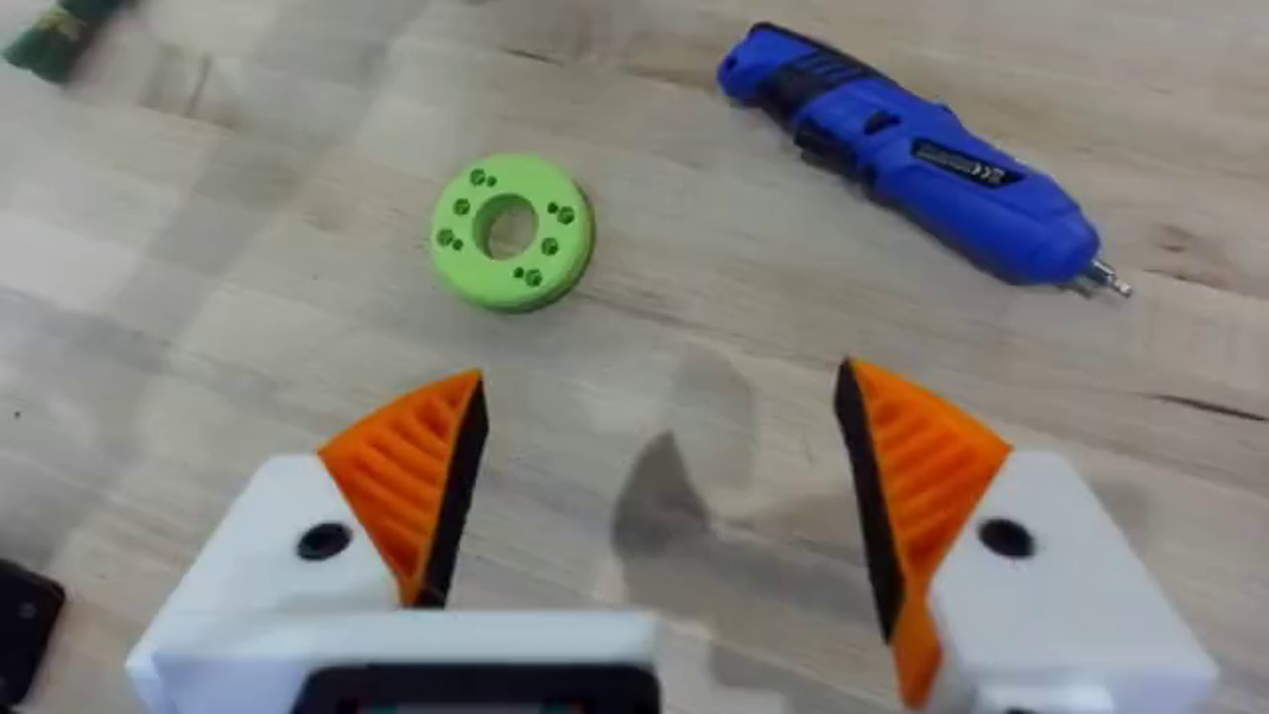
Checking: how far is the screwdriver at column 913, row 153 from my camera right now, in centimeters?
35.4
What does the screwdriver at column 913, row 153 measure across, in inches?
2.0
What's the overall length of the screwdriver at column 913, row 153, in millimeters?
237
